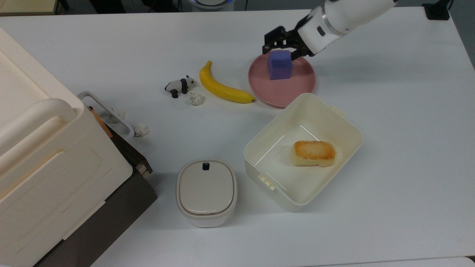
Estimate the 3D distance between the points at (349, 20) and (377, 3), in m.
0.065
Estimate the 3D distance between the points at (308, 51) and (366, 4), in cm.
26.2
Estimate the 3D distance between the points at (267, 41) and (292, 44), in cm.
6.1
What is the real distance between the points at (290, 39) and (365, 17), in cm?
18.9
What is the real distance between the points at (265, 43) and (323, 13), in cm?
16.1
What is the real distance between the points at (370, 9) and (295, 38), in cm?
19.6
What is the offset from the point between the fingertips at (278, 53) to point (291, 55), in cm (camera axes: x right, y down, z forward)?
3.7, -0.1, 2.0
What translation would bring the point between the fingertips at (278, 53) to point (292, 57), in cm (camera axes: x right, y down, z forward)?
4.1, 0.6, 1.5
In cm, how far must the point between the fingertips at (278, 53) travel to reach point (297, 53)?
5.0
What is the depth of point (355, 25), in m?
0.654
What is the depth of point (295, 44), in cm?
78.0
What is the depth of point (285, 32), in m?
0.757
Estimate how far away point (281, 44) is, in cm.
79.2
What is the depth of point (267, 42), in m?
0.785
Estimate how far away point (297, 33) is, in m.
0.749
